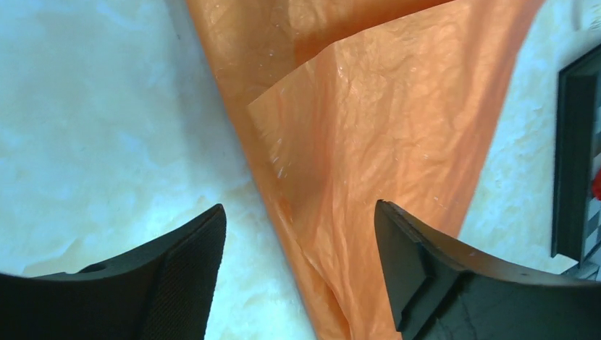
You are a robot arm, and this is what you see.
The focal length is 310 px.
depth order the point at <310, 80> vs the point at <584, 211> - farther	the point at <584, 211>
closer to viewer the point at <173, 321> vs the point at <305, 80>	the point at <173, 321>
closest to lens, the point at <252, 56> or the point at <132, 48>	the point at <132, 48>
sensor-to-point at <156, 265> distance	8.0 cm
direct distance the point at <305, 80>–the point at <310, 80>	0.4 cm
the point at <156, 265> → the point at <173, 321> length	2.1 cm
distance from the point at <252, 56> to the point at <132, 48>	6.6 cm
